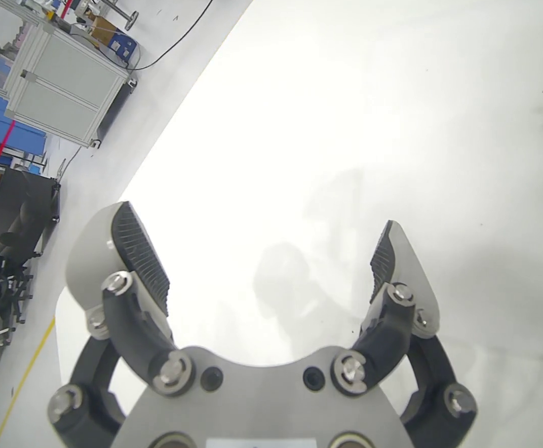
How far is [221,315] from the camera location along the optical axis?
0.217 metres

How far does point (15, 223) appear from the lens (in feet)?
8.793

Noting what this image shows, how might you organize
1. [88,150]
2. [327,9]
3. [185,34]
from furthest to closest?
1. [88,150]
2. [185,34]
3. [327,9]

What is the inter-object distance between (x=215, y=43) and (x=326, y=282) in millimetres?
2047

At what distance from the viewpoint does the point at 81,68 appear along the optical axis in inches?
82.08

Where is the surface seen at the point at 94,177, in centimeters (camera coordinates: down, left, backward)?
(-49.5, 187.9, -248.0)

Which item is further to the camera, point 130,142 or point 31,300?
point 31,300

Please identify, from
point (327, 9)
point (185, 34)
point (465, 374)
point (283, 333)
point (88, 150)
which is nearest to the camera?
point (465, 374)

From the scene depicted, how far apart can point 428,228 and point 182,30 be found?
2746 millimetres

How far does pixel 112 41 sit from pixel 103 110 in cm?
92.7

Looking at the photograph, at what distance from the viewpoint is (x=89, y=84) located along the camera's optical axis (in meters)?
2.208

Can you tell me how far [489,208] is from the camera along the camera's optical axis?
0.395ft

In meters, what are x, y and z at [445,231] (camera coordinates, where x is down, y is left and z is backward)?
(0.004, -0.096, -0.131)

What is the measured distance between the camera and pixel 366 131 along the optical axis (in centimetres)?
16.8

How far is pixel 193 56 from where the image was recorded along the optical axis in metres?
1.786

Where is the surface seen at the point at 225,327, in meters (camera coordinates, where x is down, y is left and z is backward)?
(0.090, 0.040, -0.211)

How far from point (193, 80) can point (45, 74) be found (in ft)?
5.006

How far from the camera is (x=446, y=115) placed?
0.457 feet

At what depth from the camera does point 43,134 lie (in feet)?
16.808

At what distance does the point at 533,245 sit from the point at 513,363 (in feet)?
0.187

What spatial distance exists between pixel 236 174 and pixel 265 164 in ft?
0.121

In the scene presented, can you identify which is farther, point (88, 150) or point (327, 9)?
point (88, 150)

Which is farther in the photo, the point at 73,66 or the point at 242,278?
the point at 73,66
